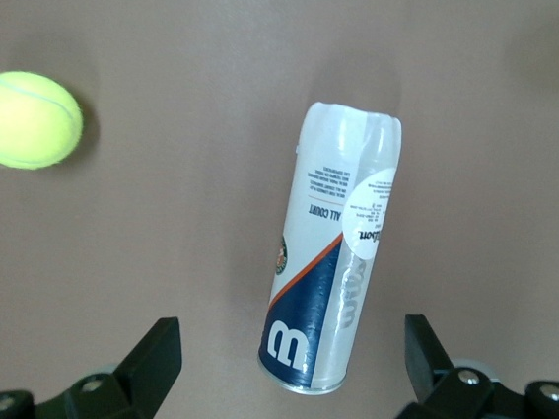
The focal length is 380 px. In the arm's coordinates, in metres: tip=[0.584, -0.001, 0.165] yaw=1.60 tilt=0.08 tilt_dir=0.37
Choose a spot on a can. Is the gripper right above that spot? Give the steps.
Can: pixel (335, 252)
Spot straight below the gripper: (296, 238)
Gap right in the image ≈ 0.027 m
Gap up in the image ≈ -0.008 m
Image right, in the arm's axes = (cos(yaw), sin(yaw)) = (cos(1.60), sin(1.60)) = (-0.029, 1.000)
Image up, in the arm's axes = (-sin(yaw), cos(yaw)) = (-1.000, -0.029)
Move = gap right × image right + gap up × image up = 0.027 × (-0.029, 1.000) + (-0.008) × (-1.000, -0.029) = (0.007, 0.027) m
New position = tip + move = (0.584, -0.001) + (0.007, 0.027) = (0.591, 0.026) m
Length of the move = √(0.007² + 0.027²) = 0.028 m
Lined up (within 0.02 m)? 0.028 ≥ 0.02, so no
